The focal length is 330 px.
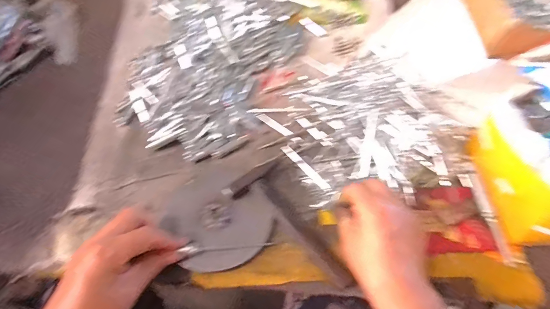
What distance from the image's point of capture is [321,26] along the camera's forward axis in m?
0.591

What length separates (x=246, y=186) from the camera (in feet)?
1.320

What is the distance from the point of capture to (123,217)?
335 millimetres

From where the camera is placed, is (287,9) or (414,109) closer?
(414,109)

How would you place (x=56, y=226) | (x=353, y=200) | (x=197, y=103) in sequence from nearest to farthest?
(x=353, y=200), (x=56, y=226), (x=197, y=103)

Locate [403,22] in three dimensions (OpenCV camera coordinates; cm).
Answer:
(23.4, -23.9, 59.1)

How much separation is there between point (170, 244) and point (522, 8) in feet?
1.876

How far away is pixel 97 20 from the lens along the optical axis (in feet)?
1.995

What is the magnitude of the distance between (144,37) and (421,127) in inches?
18.46

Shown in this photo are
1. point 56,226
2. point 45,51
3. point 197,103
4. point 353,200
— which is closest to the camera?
point 353,200

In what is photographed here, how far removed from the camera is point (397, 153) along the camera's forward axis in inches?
16.47

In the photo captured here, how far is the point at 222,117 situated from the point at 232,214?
0.508 feet

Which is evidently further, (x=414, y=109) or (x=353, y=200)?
(x=414, y=109)

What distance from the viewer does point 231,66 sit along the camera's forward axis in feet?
1.723

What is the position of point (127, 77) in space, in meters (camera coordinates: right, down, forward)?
(-0.230, -0.120, 0.533)

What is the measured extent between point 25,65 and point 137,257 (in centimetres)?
41.3

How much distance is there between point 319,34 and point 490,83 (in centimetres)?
28.6

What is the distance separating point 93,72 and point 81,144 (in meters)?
0.142

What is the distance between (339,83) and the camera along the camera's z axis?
506mm

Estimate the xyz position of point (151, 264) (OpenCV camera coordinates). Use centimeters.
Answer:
(-12.3, 11.1, 33.5)

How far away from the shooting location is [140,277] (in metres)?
0.327

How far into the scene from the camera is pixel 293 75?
0.537 metres

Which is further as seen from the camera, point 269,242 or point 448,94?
point 448,94
